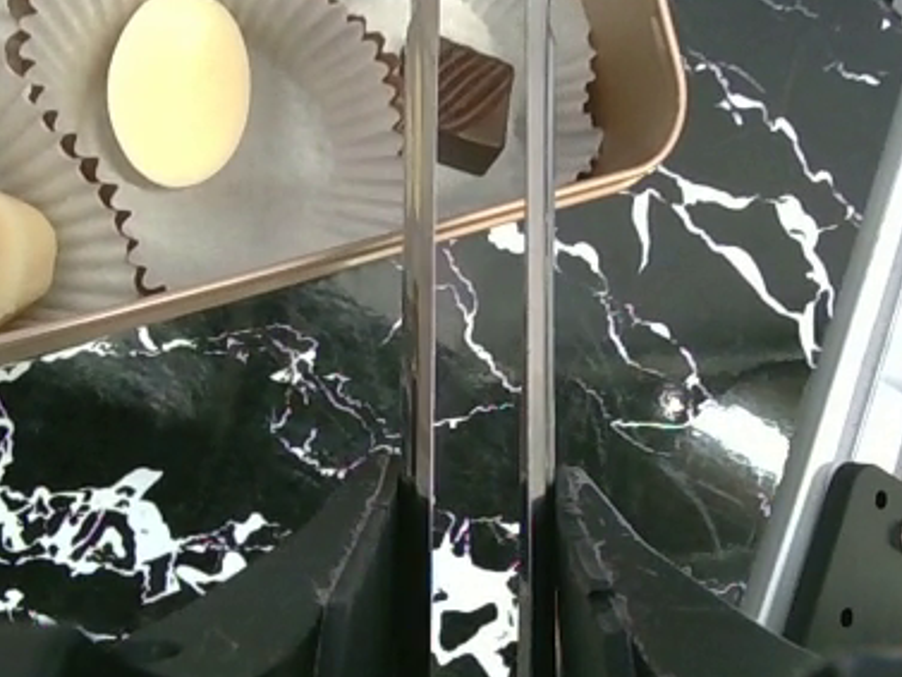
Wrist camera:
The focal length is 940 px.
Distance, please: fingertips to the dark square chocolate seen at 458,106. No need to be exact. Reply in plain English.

approx 0.11 m

